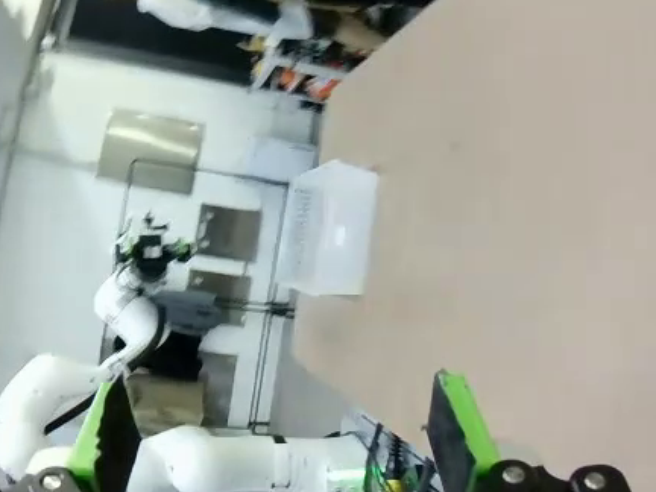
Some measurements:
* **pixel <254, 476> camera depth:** 92.4 centimeters.
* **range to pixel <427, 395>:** 61.4 centimeters.
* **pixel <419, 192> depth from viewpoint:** 71.2 centimeters.
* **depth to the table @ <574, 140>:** 44.0 centimeters.
